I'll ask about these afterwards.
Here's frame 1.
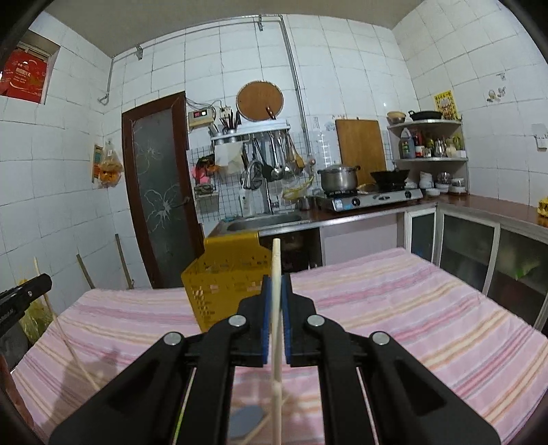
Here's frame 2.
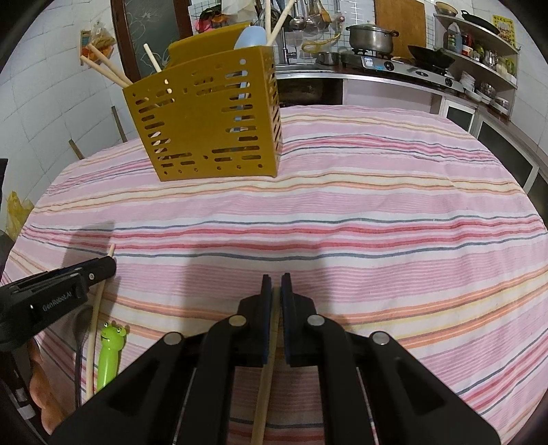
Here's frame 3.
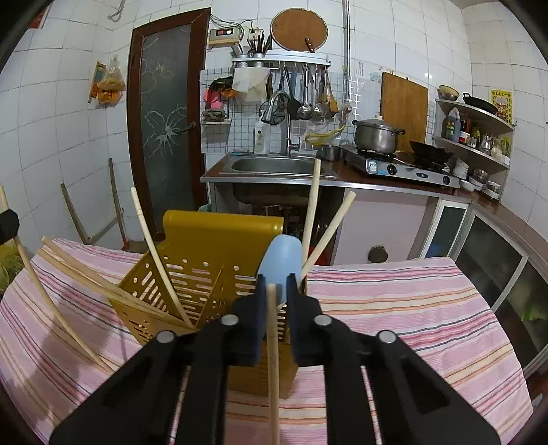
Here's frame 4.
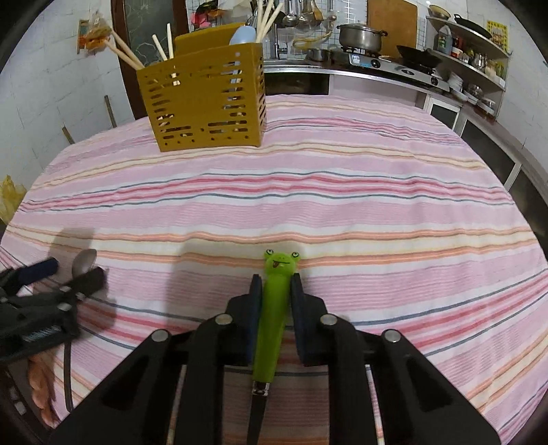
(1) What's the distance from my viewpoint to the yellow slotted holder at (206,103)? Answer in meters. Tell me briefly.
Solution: Around 0.207 meters.
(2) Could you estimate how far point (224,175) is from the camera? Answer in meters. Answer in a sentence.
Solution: Point (224,175) sits about 0.201 meters away.
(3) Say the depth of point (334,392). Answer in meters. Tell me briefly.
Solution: Somewhere near 0.046 meters.
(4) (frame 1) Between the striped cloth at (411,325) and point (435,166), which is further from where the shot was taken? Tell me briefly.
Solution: Farther: point (435,166)
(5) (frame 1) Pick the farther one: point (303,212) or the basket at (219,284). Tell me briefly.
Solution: Probably point (303,212).
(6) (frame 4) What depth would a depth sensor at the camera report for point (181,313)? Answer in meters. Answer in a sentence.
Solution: Point (181,313) sits about 0.116 meters away.
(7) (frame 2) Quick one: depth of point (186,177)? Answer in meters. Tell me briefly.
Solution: Looks like 0.227 meters.
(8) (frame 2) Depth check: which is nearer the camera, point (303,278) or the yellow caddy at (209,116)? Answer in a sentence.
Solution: Point (303,278) is nearer the lens.
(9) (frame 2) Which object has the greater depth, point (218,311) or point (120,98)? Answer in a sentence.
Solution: Point (120,98), it's more distant.
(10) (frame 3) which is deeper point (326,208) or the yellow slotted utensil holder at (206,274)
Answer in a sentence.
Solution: Point (326,208) is deeper.
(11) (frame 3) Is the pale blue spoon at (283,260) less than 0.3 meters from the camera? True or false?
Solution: true
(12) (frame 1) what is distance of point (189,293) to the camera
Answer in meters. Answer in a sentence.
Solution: The camera is 0.320 meters from point (189,293).
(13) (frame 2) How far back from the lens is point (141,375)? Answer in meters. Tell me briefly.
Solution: Roughly 0.043 meters from the viewpoint.
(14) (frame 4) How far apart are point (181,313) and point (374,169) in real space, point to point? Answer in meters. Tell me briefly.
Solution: About 0.216 meters, straight-line.
